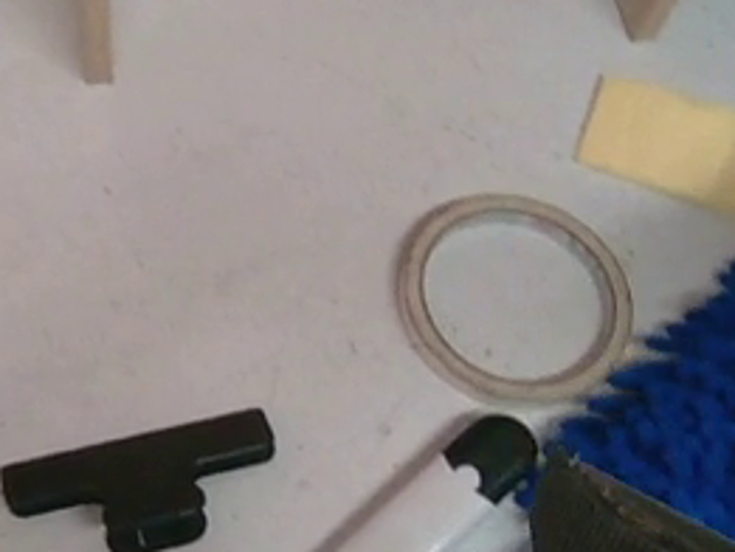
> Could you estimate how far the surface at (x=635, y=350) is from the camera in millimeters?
Looking through the camera, the surface at (x=635, y=350) is about 461 mm away.
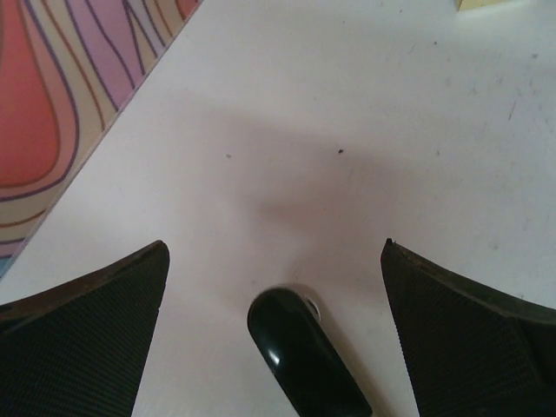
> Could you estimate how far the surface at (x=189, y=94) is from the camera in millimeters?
Looking through the camera, the surface at (x=189, y=94) is about 276 mm away.
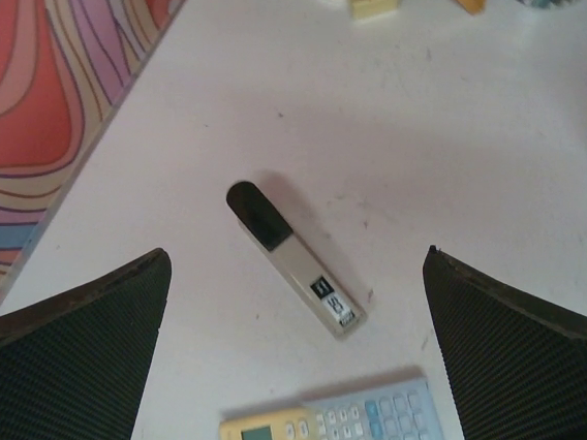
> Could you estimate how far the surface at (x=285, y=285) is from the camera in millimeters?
Looking through the camera, the surface at (x=285, y=285) is about 355 mm away.
